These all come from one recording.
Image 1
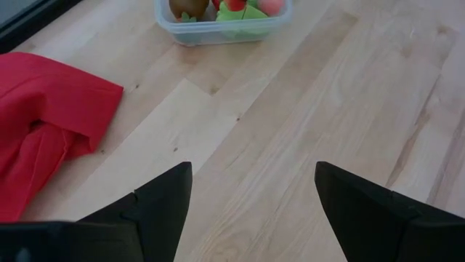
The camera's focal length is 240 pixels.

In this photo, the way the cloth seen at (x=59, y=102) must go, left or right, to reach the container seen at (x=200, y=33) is right.
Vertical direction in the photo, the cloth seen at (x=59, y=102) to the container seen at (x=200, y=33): up.
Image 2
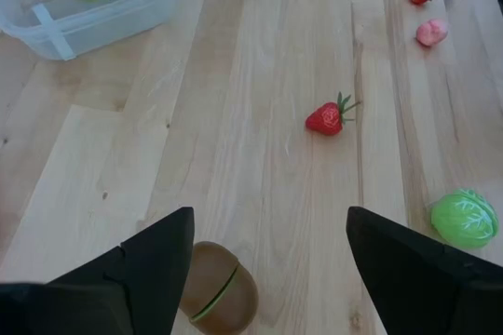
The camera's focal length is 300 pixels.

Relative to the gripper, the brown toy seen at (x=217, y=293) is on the left.
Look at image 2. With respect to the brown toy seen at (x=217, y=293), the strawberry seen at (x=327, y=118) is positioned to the right in the frame.
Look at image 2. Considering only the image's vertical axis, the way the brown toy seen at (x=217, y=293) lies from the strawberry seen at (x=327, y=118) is down.
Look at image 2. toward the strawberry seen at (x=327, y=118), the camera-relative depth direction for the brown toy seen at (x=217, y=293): farther
